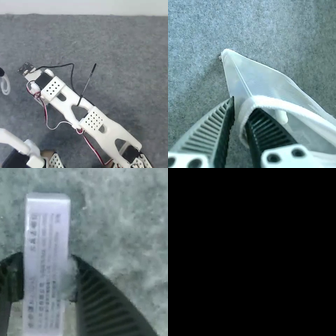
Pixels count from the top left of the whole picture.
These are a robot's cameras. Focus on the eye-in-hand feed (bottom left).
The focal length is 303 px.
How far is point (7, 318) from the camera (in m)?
0.11
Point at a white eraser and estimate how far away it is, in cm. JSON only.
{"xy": [48, 215], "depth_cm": 10.7}
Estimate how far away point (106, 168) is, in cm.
11.4
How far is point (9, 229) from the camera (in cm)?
12.2
